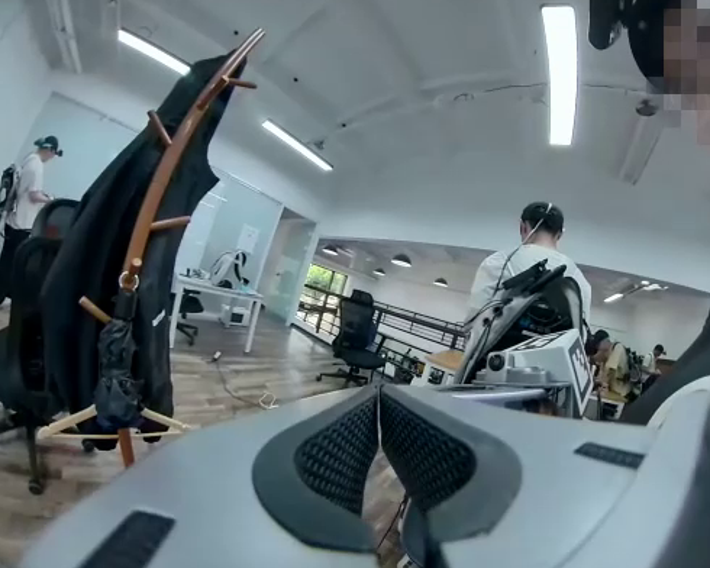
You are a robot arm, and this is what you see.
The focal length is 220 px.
### Can you tell if the surface at (x=474, y=168) is closer to the camera than the surface at (x=376, y=223)?
Yes

### Work out how far the surface at (x=234, y=206) is from the camera's viewpoint. Give it in m.
3.56 metres

### So how far away from us is the surface at (x=402, y=200) in this picture in m?
3.70 metres

### Give the 3D distance separating the surface at (x=376, y=223) and the surface at (x=402, y=200). Give it in m.
0.64 metres

### Depth to the surface at (x=270, y=138), please. Give it in m.
3.47 metres

